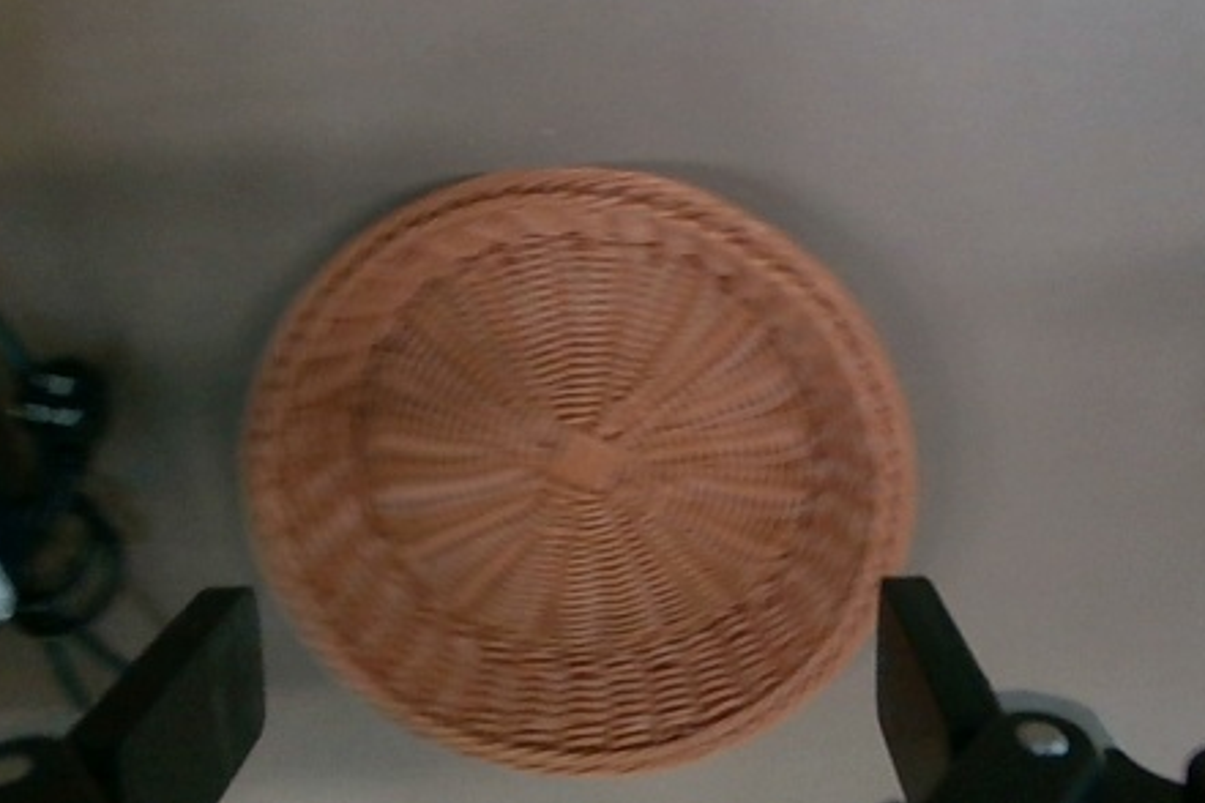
breadth of the round reddish-brown basket @ 580,435: 29 cm.
